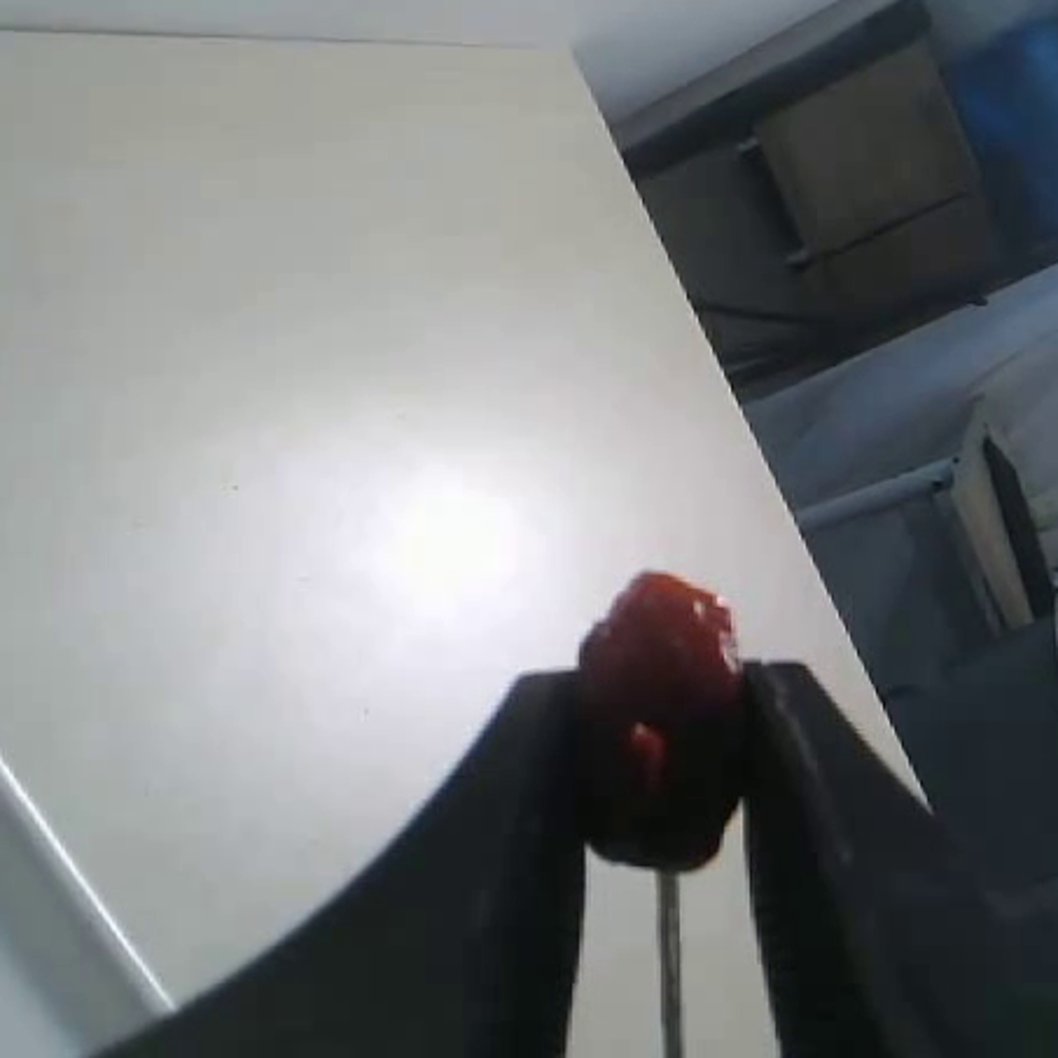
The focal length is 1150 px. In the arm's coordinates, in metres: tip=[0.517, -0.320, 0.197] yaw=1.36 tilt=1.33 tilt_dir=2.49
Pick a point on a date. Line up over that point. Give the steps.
Date: at (662, 680)
Going straight down, the gripper lands at: (661, 751)
Error right in the image ≈ -0.011 m
Error up in the image ≈ 0.001 m
Image right, in the arm's axes = (cos(yaw), sin(yaw)) = (cos(1.36), sin(1.36)) = (0.209, 0.978)
Image up, in the arm's axes = (-sin(yaw), cos(yaw)) = (-0.978, 0.209)
Move = error right × image right + error up × image up = -0.011 × (0.209, 0.978) + 0.001 × (-0.978, 0.209) = (-0.003, -0.011) m
New position = tip + move = (0.517, -0.320) + (-0.003, -0.011) = (0.514, -0.331) m
Distance to move = √((-0.003)² + (-0.011)²) = 0.011 m
Lined up before moving (within 0.02 m)? 0.011 < 0.02, so yes
